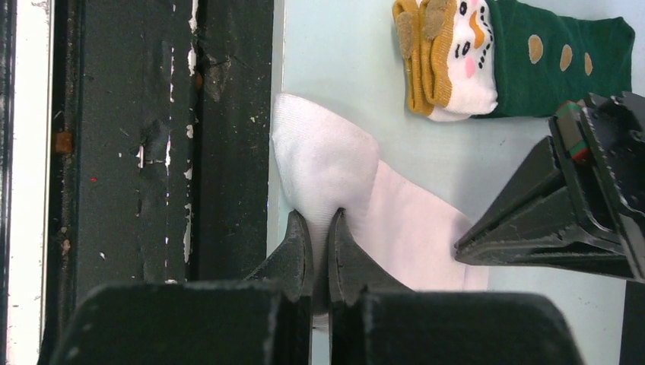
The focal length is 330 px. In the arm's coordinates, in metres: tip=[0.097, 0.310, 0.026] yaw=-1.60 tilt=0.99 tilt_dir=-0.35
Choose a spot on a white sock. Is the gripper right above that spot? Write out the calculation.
White sock: pixel (406, 226)
Where the gripper would land: (306, 216)
Error right in the picture ≈ 0.060 m
Error up in the picture ≈ -0.007 m
Picture right, in the arm's axes = (cos(yaw), sin(yaw)) = (cos(-1.60), sin(-1.60)) = (-0.029, -1.000)
Picture up, in the arm's axes = (-sin(yaw), cos(yaw)) = (1.000, -0.029)
Move = error right × picture right + error up × picture up = 0.060 × (-0.029, -1.000) + (-0.007) × (1.000, -0.029) = (-0.009, -0.060) m
Target = tip + move = (0.097, 0.310) + (-0.009, -0.060) = (0.088, 0.250) m
Length of the move = √((-0.009)² + (-0.060)²) = 0.061 m
Lined up (within 0.02 m)? 0.061 ≥ 0.02, so no
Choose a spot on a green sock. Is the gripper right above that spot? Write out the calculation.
Green sock: pixel (563, 55)
Where the gripper would land: (306, 216)
Error right in the picture ≈ 0.200 m
Error up in the picture ≈ 0.115 m
Picture right, in the arm's axes = (cos(yaw), sin(yaw)) = (cos(-1.60), sin(-1.60)) = (-0.029, -1.000)
Picture up, in the arm's axes = (-sin(yaw), cos(yaw)) = (1.000, -0.029)
Move = error right × picture right + error up × picture up = 0.200 × (-0.029, -1.000) + 0.115 × (1.000, -0.029) = (0.109, -0.203) m
Target = tip + move = (0.097, 0.310) + (0.109, -0.203) = (0.206, 0.107) m
Length of the move = √(0.109² + (-0.203)²) = 0.230 m
Lined up (within 0.02 m)? 0.230 ≥ 0.02, so no
